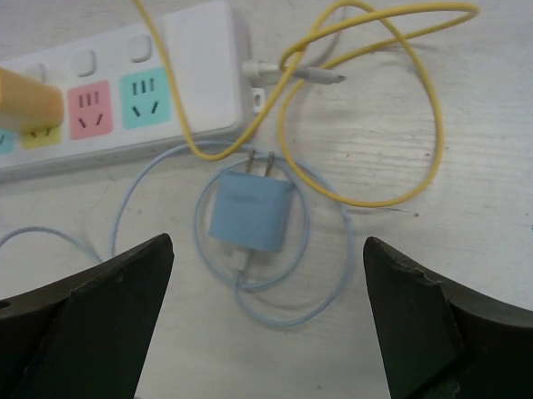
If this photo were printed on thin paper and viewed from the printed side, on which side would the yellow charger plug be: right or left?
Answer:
left
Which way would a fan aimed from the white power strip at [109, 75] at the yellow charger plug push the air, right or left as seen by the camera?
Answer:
left
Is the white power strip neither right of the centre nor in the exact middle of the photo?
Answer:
yes
